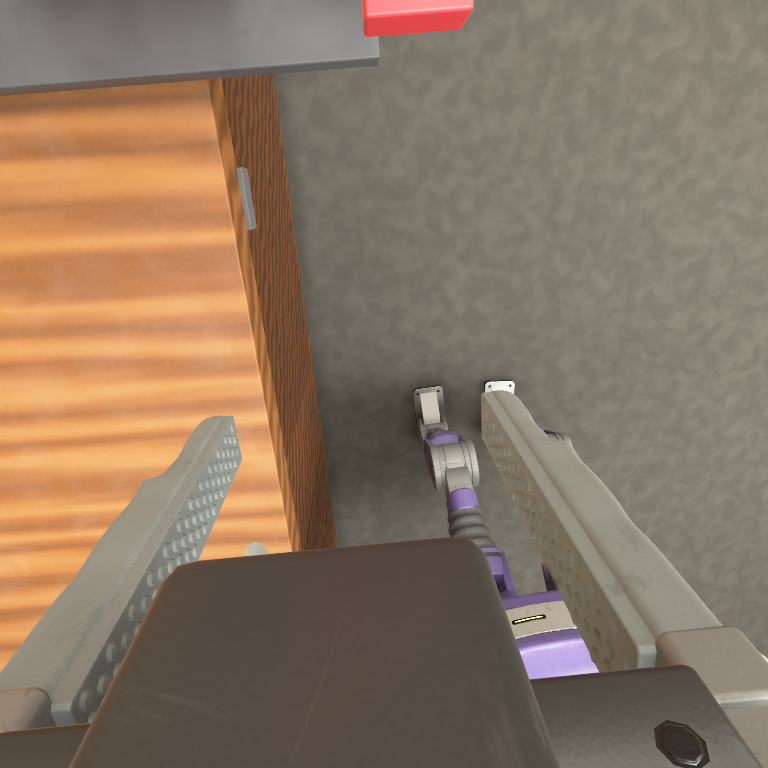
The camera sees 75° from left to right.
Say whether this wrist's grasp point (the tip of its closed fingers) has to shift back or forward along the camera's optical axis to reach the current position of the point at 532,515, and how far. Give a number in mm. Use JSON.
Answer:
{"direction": "back", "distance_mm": 51}

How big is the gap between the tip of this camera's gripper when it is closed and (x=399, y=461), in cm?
136.0

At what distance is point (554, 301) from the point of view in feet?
4.445

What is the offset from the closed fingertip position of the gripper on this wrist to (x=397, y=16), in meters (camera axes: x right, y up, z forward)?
(0.014, 0.170, 0.046)

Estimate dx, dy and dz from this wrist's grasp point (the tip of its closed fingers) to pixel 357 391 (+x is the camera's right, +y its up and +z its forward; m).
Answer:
(-0.067, -0.007, 1.254)

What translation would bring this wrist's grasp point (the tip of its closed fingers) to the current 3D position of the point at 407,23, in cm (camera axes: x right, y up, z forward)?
(1.8, 17.4, 5.6)

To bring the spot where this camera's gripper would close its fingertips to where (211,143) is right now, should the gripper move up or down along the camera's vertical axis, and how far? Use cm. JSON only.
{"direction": "up", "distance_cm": 20.3}

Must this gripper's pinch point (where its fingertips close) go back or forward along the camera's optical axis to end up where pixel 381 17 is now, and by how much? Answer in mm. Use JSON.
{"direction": "forward", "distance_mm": 46}

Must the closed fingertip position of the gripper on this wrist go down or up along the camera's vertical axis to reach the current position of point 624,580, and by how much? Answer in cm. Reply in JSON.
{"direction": "down", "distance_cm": 1.9}

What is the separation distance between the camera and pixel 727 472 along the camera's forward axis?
5.178 feet

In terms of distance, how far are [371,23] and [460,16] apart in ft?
0.128

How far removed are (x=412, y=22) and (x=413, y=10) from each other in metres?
0.011

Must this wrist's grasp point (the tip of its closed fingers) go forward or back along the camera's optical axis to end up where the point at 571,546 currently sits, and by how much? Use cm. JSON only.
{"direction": "back", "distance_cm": 7.3}

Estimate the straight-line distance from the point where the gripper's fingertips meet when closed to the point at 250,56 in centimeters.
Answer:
31.9

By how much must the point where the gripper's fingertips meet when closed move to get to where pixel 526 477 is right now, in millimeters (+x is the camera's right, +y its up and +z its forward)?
(42, -8, -47)

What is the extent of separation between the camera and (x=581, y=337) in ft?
4.577

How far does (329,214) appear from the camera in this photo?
124.9 cm

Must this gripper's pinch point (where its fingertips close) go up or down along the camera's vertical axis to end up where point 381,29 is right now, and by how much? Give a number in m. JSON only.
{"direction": "up", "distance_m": 0.176}

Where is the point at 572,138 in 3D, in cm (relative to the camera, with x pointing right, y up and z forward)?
(45.5, 59.2, 121.2)
